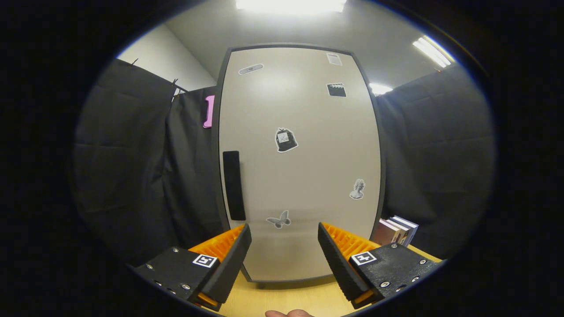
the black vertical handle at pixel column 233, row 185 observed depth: 21.5 cm
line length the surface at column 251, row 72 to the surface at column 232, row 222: 32.9 cm
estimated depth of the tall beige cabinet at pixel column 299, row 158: 23.2 cm
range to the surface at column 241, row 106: 22.6 cm
